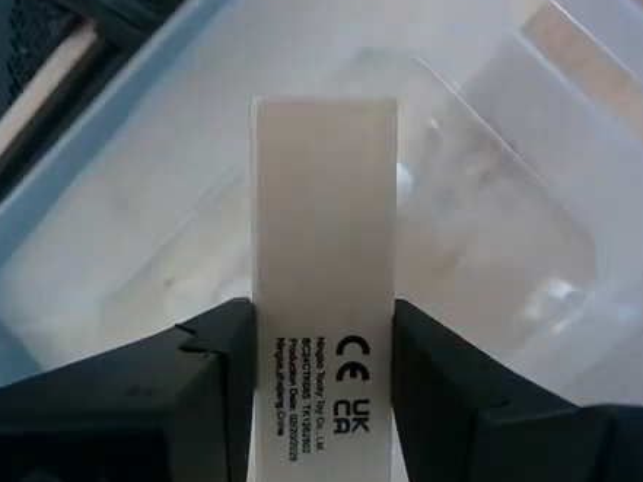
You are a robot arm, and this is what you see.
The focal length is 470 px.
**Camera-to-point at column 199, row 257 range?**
around 7.2 inches

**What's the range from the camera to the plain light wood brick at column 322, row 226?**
around 3.6 inches

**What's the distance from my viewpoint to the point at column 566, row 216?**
around 6.6 inches

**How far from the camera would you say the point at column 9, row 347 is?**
around 7.4 inches

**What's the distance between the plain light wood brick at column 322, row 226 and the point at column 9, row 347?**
around 6.8 inches

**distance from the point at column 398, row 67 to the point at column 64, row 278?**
around 6.3 inches

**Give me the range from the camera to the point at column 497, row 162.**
around 6.7 inches

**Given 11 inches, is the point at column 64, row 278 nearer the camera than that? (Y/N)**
Y

